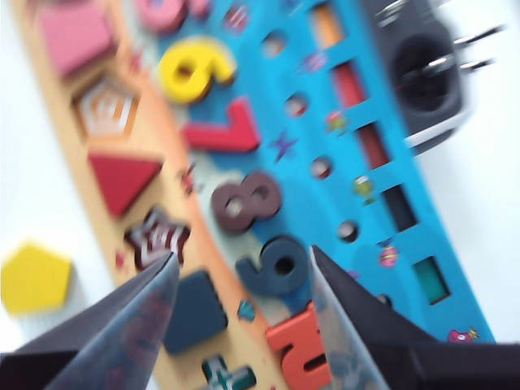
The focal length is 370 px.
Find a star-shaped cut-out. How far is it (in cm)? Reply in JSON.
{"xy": [158, 237], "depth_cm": 20.7}
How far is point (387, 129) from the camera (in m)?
0.212
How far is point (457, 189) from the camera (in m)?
0.249
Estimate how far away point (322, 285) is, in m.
0.093
